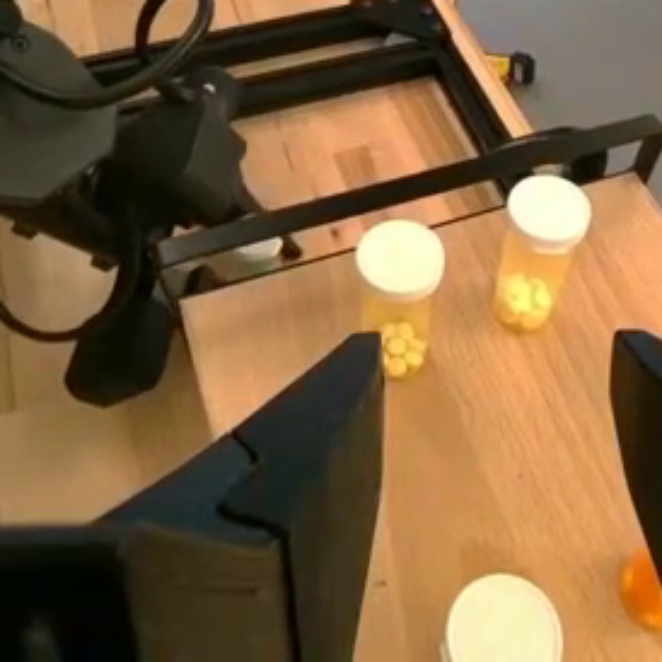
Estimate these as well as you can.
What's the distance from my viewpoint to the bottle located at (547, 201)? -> About 24.8cm from the camera.
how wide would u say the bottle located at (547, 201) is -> It measures about 2.2cm.
